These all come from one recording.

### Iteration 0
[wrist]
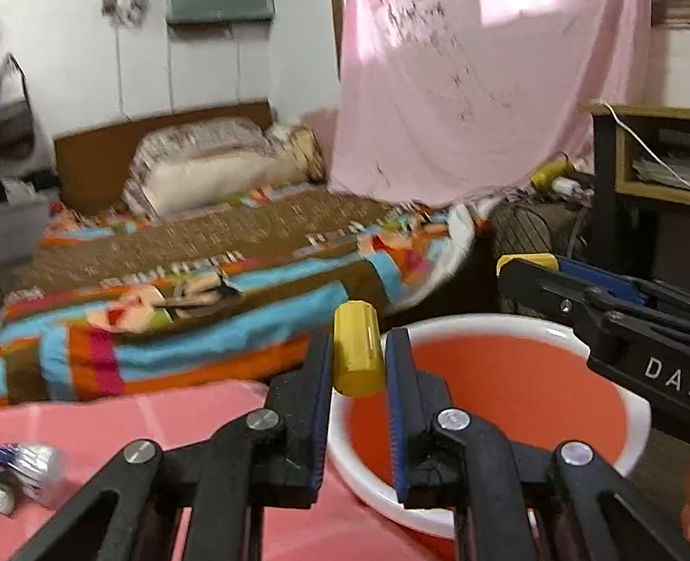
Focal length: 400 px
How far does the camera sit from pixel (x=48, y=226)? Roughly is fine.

1.6 m


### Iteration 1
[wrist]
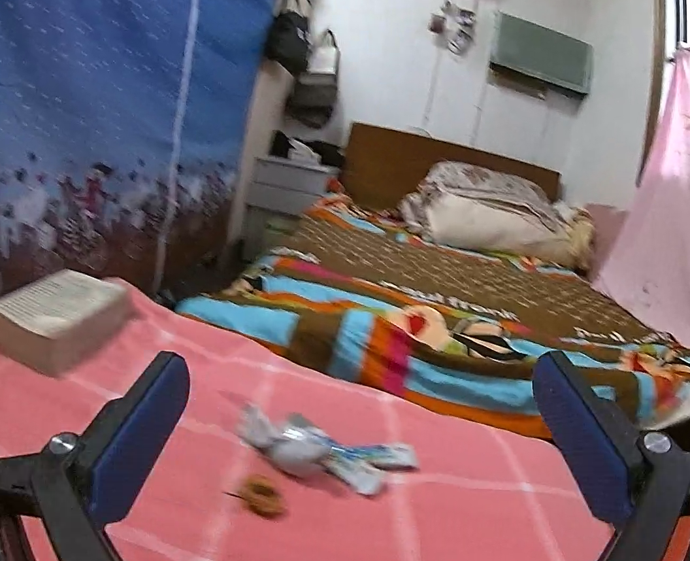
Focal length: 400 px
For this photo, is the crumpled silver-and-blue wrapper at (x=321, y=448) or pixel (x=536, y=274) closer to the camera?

the crumpled silver-and-blue wrapper at (x=321, y=448)

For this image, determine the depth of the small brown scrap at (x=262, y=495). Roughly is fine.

0.2 m


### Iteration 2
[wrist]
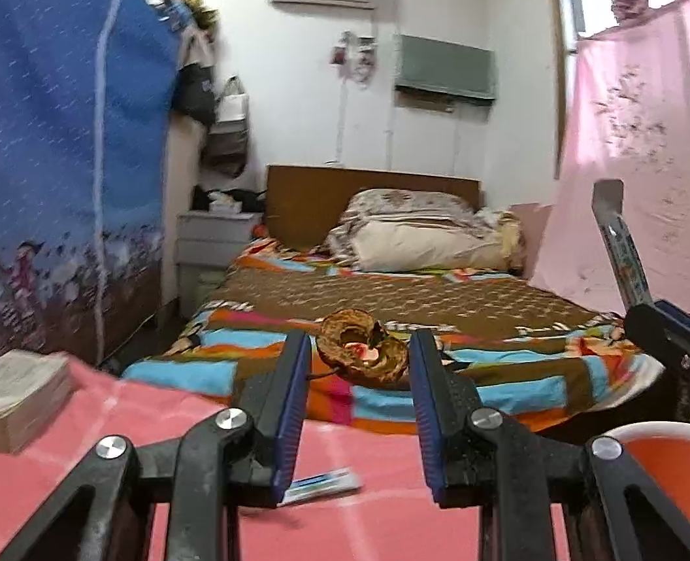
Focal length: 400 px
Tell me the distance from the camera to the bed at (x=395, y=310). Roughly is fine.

1.3 m

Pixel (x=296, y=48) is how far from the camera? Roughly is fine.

2.4 m

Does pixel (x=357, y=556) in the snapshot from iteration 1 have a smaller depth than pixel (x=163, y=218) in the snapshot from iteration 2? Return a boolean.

true

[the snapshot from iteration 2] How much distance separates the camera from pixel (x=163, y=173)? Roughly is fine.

1.6 m

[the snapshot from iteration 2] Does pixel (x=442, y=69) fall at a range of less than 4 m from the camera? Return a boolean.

true

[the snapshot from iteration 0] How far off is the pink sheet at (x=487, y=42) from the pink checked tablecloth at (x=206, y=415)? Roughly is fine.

1.3 m

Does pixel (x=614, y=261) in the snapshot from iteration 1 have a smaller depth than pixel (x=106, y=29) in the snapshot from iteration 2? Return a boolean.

false

